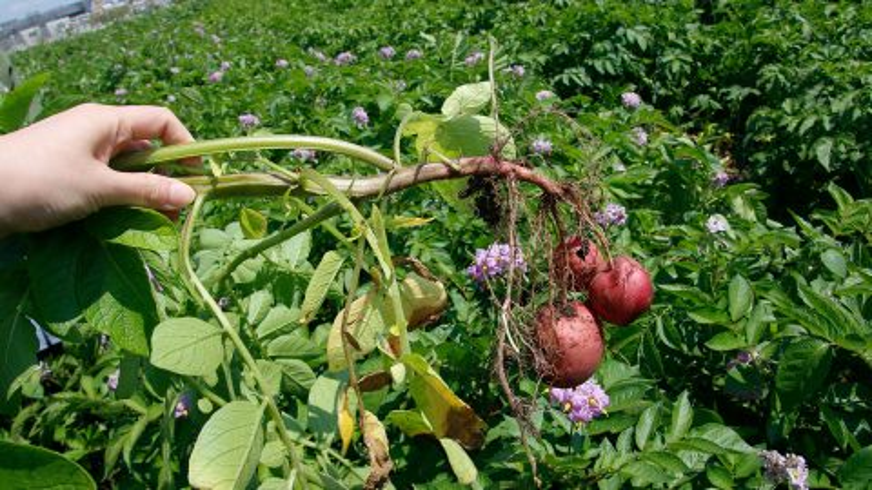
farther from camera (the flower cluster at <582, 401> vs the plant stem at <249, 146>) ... The flower cluster.
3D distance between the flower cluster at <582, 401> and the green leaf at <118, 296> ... 18 inches.
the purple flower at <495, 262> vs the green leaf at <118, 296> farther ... The purple flower.
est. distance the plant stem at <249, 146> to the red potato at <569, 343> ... 10 inches.
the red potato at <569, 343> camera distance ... 30 inches.
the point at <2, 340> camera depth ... 29 inches.
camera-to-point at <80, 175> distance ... 27 inches.
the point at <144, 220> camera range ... 28 inches.
